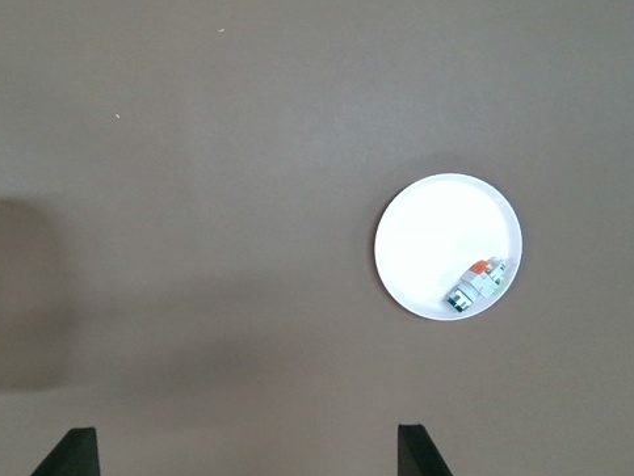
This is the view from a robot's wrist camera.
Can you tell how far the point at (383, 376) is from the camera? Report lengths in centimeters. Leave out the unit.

67.1

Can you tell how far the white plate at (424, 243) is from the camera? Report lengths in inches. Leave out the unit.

25.9

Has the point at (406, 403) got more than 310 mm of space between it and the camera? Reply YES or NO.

YES.

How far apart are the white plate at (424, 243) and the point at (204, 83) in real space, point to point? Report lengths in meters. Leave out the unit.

0.343

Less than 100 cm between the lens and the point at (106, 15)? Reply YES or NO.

YES.

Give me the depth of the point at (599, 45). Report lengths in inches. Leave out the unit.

25.8

